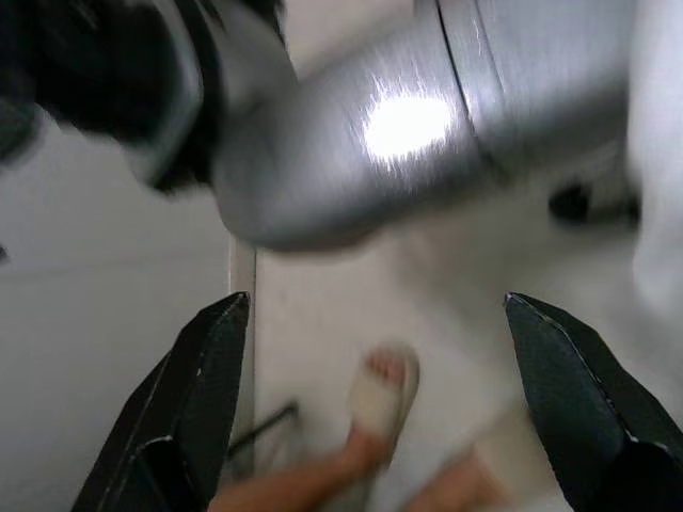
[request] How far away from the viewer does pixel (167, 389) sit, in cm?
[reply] 7.3 centimetres
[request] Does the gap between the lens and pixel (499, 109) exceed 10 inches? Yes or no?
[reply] no
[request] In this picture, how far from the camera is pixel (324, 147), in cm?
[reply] 16.8 centimetres
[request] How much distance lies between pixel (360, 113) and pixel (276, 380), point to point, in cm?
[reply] 81.3 centimetres
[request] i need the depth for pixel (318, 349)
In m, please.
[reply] 0.856 metres
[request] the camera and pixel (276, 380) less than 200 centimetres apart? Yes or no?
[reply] yes
